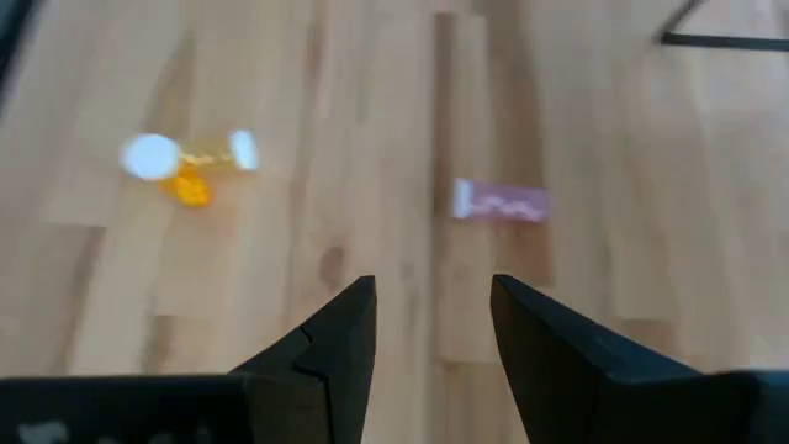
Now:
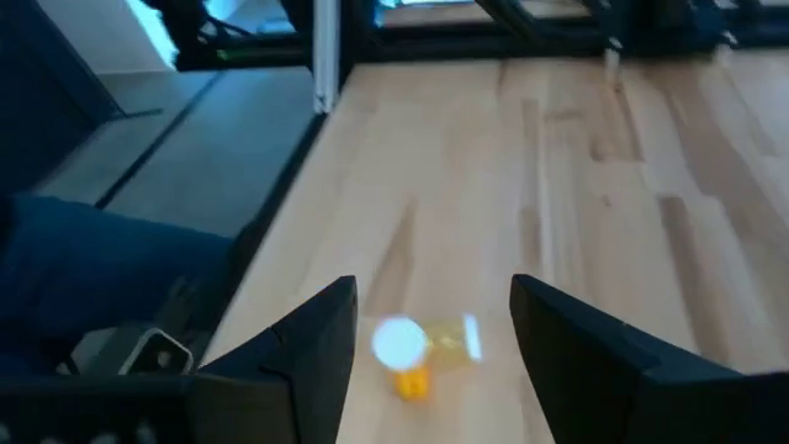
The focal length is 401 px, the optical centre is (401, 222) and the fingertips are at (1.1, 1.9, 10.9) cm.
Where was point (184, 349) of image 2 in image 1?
out of view
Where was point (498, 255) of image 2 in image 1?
[280, 75]
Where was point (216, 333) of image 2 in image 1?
out of view
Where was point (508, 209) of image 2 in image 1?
[294, 27]
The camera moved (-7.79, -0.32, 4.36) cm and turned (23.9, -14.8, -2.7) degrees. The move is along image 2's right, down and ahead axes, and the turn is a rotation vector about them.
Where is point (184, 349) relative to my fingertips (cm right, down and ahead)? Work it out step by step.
In image 1: out of view, so can't triangulate
Estimated depth ≈ 25.8 cm
Right of the camera ≈ -14.2 cm
Down from the camera ≈ 8.3 cm
Offset = (right, down, depth) - fingertips = (-14.2, 8.3, 25.8) - (1.1, 1.9, 10.9) = (-15.3, 6.4, 14.9) cm
If I closed now, would that point be between the fingertips? no
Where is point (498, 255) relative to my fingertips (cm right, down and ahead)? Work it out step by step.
In image 1: (280, 75)
Lens distortion: small
Without the rotation = (280, 75) rotated by (-23.9, 14.8, 2.7) degrees = (395, 249)
Parallax in x = 395 - 498 = -103 px
Pixels from centre = 395 - 401 = -6 px
Depth = (focal length × move right - pixels from centre × move ahead) / parallax = (401 × (-7.79) - (-6) × 4.36) / (-103) = (-3123.79 - (-26.16)) / (-103) = -3097.63 / (-103) = 30.1 cm
Right of the camera = (x - centre x) × depth / focal length = (498 - 401) × 30.1 / 401 = 7.3 cm
Down from the camera = (y - centre y) × depth / focal length = (255 - 222) × 30.1 / 401 = 2.5 cm
Offset = (right, down, depth) - fingertips = (7.3, 2.5, 30.1) - (1.1, 1.9, 10.9) = (6.2, 0.6, 19.2) cm
If I closed now, would that point be between the fingertips? no
